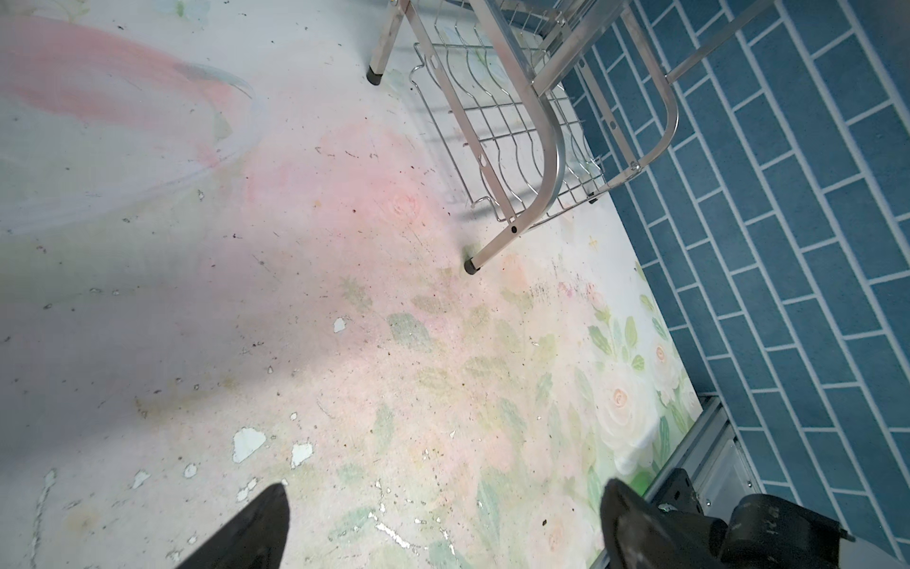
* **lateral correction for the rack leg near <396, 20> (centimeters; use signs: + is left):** 4.5
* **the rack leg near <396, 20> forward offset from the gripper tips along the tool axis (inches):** 12.5
